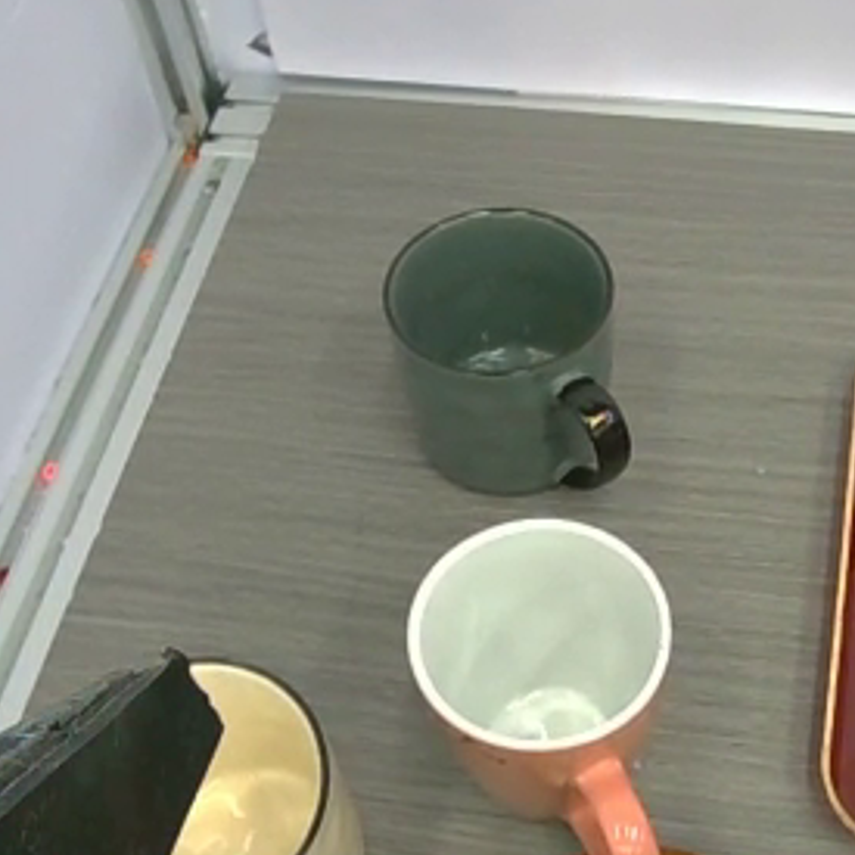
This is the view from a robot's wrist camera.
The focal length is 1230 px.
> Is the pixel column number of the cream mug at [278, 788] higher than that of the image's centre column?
no
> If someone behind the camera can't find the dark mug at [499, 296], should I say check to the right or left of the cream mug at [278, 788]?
right
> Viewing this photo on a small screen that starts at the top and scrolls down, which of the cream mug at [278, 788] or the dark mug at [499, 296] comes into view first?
the dark mug
